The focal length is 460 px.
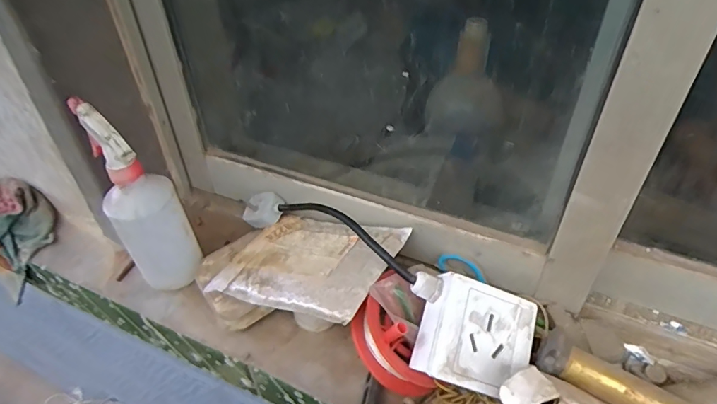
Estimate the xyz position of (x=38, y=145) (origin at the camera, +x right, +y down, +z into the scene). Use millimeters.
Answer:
(-387, -68, 559)

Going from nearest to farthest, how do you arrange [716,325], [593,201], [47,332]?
[593,201], [716,325], [47,332]

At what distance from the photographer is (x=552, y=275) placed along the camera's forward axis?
0.451 m

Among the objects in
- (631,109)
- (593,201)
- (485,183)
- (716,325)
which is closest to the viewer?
(631,109)

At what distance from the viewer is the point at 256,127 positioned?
1.743 ft

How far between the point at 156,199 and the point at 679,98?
449 millimetres

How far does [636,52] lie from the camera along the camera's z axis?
306mm

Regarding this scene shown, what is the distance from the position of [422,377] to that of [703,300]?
0.276m

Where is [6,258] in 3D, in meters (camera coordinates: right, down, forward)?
(-0.447, 0.072, 0.587)

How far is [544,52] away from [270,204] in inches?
13.20

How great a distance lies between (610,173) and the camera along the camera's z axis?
14.17 inches

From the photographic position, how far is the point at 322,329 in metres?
0.499

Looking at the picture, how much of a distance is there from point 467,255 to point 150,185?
331 mm

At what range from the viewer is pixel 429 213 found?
19.20 inches

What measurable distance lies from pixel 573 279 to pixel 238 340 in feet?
1.127

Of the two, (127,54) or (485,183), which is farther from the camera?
(485,183)

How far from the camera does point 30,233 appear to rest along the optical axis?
607 mm

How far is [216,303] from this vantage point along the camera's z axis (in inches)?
19.32

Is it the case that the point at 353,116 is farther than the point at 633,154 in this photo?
Yes

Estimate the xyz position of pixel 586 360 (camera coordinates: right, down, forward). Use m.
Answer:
(0.185, 0.129, 0.378)

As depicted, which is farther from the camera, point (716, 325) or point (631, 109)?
point (716, 325)

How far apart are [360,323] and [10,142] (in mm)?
515

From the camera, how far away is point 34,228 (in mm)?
609
